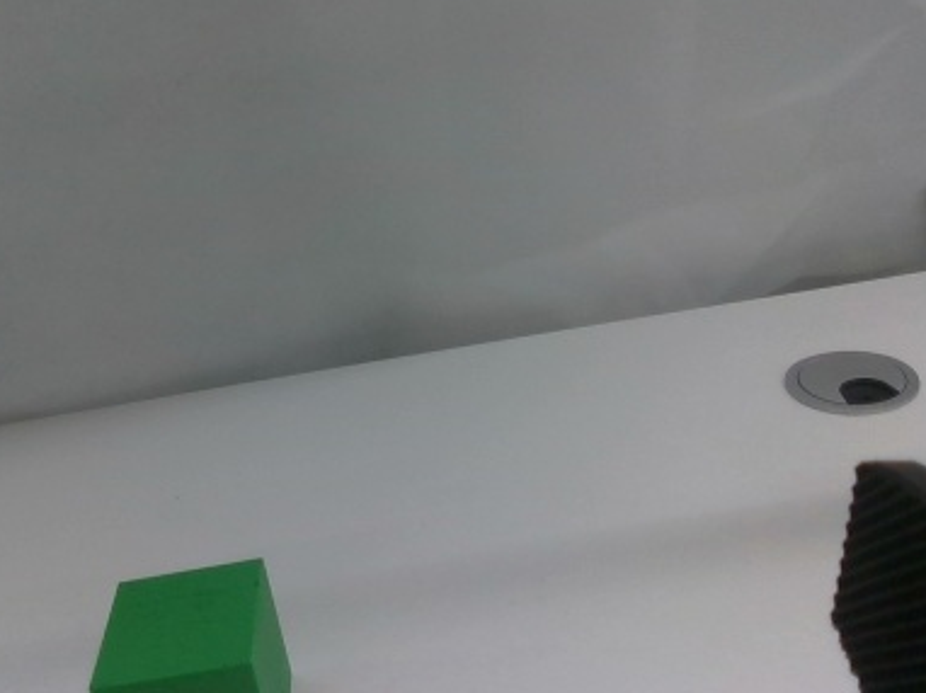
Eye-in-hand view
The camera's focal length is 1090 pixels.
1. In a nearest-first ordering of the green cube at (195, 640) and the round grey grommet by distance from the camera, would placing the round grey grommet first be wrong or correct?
Wrong.
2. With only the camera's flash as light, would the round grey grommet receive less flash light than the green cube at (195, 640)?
Yes.
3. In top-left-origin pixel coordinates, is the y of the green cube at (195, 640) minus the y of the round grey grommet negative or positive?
Positive.
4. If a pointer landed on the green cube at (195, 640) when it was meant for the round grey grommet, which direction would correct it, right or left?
Right.
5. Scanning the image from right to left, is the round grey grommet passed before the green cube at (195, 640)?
Yes.
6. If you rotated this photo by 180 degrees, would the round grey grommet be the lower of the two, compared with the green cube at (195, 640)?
Yes.
